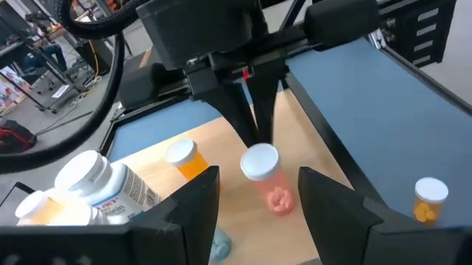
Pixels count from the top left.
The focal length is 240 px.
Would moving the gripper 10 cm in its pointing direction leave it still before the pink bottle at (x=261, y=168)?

no

